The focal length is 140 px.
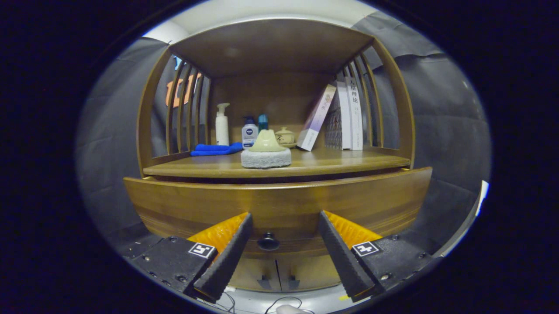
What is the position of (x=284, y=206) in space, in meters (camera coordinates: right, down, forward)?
(0.001, 0.058, 0.144)

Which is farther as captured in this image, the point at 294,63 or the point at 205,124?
the point at 205,124

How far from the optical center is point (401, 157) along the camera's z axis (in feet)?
0.68

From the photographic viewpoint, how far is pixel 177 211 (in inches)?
5.53

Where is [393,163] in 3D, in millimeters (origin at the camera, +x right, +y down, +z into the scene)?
(189, 7, 187)

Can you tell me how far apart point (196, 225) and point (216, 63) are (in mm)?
535

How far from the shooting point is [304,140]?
0.38 m

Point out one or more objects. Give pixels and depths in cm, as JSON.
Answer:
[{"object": "small lotion bottle", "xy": [249, 133], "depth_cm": 47.8}, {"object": "white pump bottle", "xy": [222, 125], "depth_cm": 43.2}, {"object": "countertop", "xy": [340, 162], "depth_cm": 20.8}, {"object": "small lidded pot", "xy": [284, 136], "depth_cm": 44.3}, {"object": "teal-capped bottle", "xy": [263, 122], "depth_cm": 46.7}, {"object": "folded blue cloth", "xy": [216, 149], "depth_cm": 38.1}]

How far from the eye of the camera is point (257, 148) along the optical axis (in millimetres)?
186

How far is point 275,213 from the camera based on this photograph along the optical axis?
14.4 cm

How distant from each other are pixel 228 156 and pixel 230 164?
0.11 m

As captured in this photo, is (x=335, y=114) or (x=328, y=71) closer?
(x=335, y=114)

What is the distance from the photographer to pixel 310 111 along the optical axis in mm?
489

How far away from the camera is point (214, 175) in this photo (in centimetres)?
17.8

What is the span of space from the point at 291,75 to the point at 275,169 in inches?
19.81

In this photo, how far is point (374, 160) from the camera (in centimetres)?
20.8

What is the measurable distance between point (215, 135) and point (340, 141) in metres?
0.46

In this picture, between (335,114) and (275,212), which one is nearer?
(275,212)
